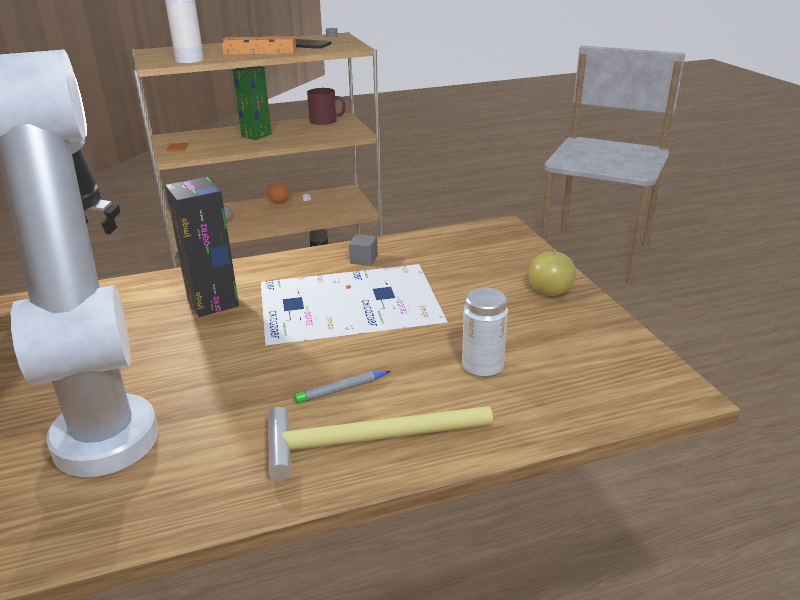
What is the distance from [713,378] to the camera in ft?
7.839

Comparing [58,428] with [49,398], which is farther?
[49,398]

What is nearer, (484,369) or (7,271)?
(484,369)

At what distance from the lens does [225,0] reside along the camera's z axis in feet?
15.951

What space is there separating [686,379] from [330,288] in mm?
607

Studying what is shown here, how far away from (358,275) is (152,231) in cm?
245.8

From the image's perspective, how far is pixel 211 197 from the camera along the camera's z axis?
3.639ft

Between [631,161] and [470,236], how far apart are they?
170.5cm

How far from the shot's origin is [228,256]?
1.169 metres

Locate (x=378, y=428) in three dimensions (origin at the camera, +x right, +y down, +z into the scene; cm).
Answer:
(-2.8, 16.5, 91.1)

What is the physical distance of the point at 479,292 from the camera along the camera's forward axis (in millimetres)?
1009

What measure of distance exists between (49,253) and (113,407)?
0.206 meters

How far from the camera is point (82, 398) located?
0.844m

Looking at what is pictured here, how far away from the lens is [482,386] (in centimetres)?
101.8

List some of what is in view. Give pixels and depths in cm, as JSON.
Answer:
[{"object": "jar", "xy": [484, 332], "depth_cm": 99.1}]

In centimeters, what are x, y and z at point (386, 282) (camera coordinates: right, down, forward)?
(-2.4, -3.2, 128.4)

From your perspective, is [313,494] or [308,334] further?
[308,334]

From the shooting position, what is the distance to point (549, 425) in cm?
94.4
